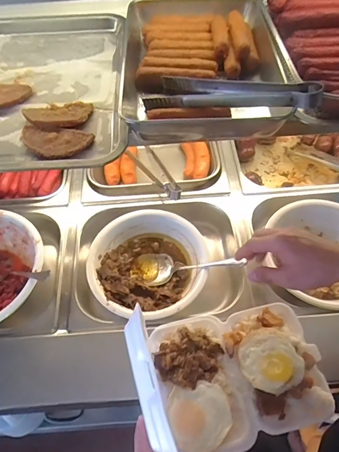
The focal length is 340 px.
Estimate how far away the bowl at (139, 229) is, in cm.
65.7
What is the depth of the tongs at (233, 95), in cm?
42.3
